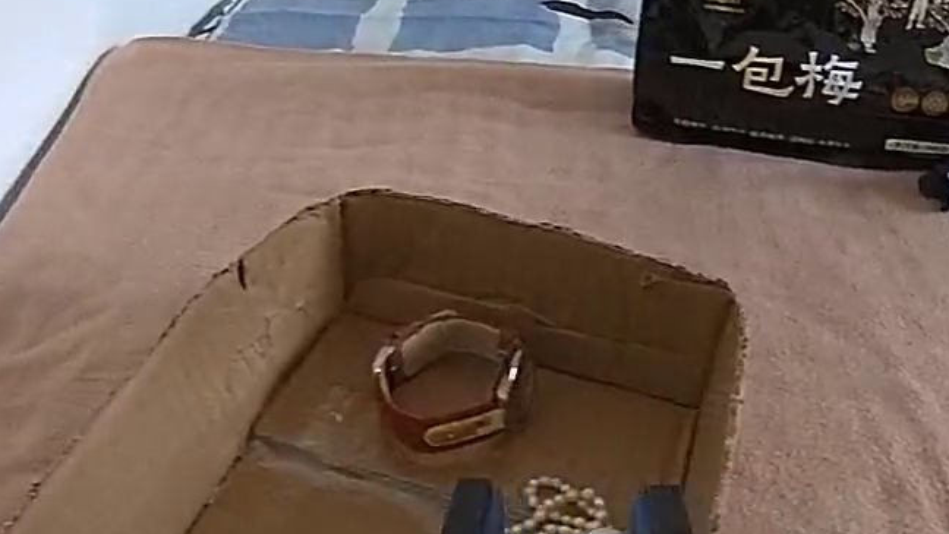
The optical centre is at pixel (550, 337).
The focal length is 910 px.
**Where is the brown-strapped watch located with respect to the camera? Answer as x, y, z in m, with axes x right, y down, z forward.**
(-0.043, 0.020, 0.348)

